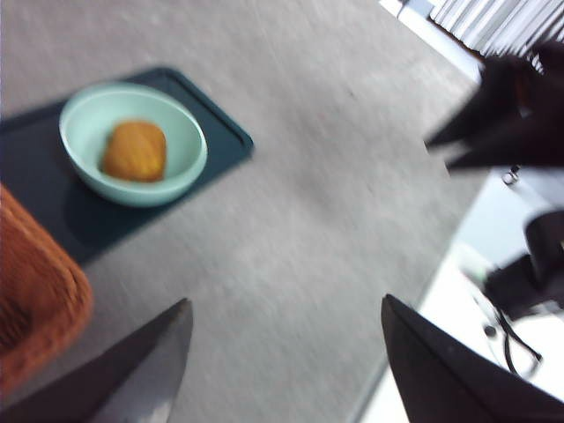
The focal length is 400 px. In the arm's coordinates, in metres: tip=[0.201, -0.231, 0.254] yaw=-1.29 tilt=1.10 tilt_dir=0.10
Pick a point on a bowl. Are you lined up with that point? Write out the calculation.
Bowl: pixel (92, 112)
Where the gripper would land, going straight down: below the picture
Offset right in the picture ≈ -0.136 m
Offset up in the picture ≈ 0.261 m
Picture right, in the arm's axes = (cos(yaw), sin(yaw)) = (cos(-1.29), sin(-1.29)) = (0.277, -0.961)
Picture up, in the arm's axes = (-sin(yaw), cos(yaw)) = (0.961, 0.277)
Move = offset right × picture right + offset up × picture up = -0.136 × (0.277, -0.961) + 0.261 × (0.961, 0.277) = (0.213, 0.203) m
Goal = tip + move = (0.201, -0.231) + (0.213, 0.203) = (0.414, -0.028) m
Distance to move = √(0.213² + 0.203²) = 0.294 m
Lined up (within 0.02 m)? 0.294 ≥ 0.02, so no
